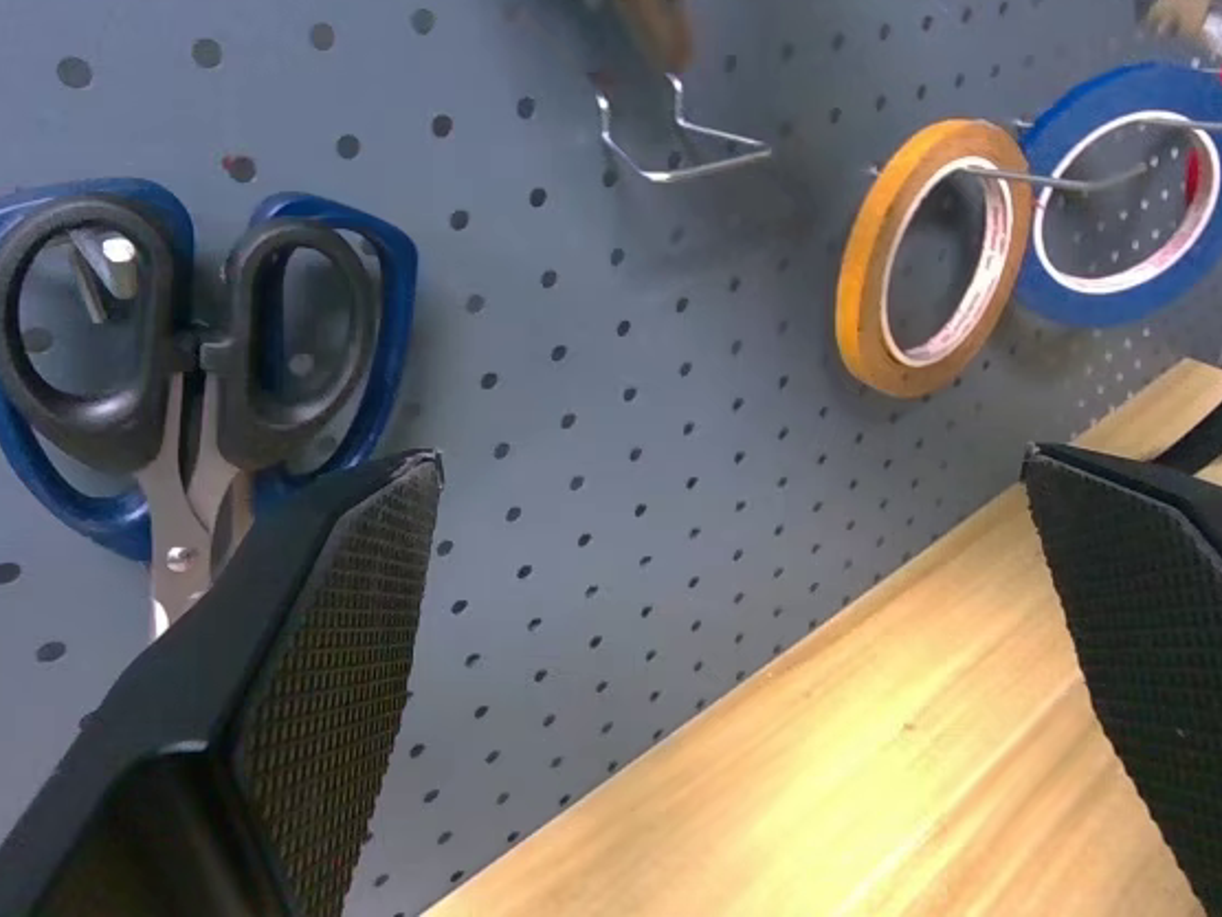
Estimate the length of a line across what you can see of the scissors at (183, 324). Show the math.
Actual size ≈ 8.1 cm
Endpoints: (14, 468), (329, 201)
Size in pixels = √((329 - 14)² + (468 - 201)²) = 413 px
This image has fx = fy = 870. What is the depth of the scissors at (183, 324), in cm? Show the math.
Depth = focal length · actual size / size in pixels = 870 · 8.1 / 413 = 17.1 cm
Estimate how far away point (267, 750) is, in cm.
6.1
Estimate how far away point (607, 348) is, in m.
0.263
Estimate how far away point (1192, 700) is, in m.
0.074
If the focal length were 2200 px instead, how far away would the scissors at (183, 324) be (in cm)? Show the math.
Depth = focal length · actual size / size in pixels = 2200 · 8.1 / 413 = 43.1 cm
